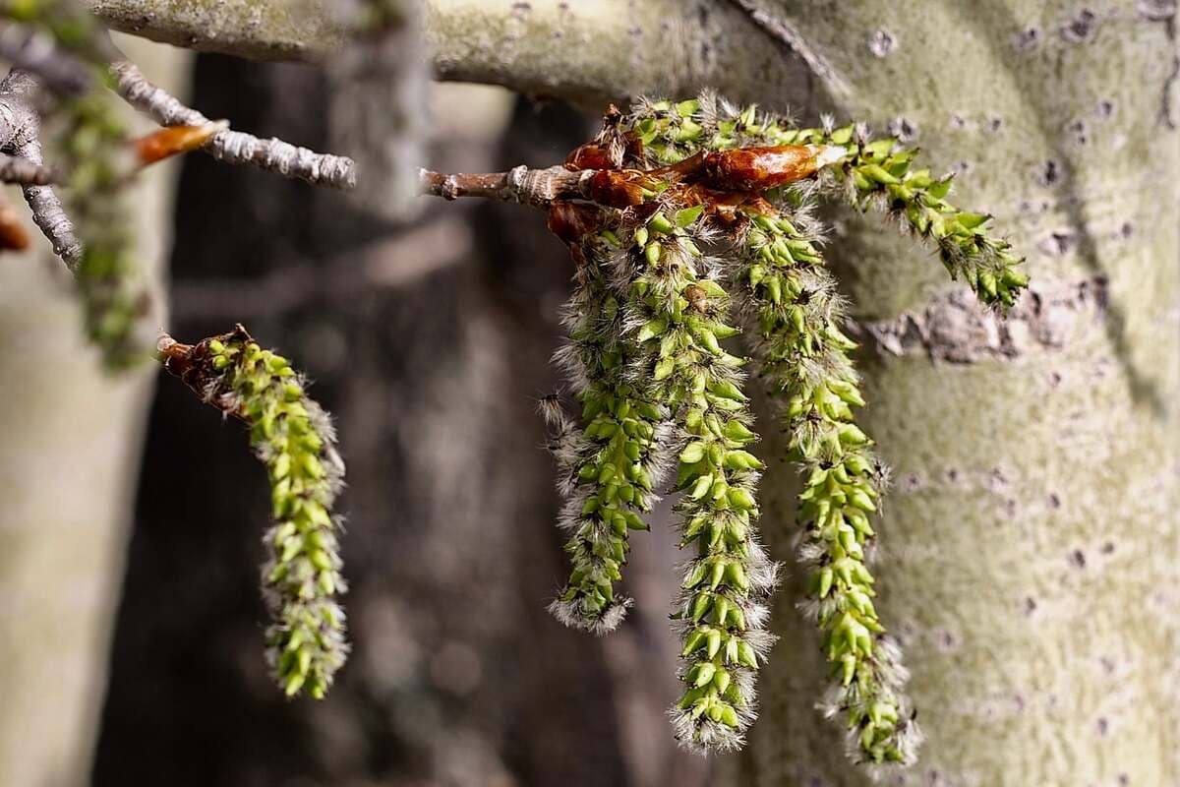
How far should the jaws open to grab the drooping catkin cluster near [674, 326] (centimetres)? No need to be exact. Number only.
4
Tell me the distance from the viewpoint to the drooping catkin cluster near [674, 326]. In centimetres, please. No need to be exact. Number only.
14
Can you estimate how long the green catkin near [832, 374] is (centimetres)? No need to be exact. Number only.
6
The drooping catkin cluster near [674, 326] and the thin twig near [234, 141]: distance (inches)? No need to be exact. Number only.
2
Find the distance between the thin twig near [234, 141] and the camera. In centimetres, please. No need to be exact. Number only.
16
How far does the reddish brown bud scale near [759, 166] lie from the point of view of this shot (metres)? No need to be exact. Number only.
0.15
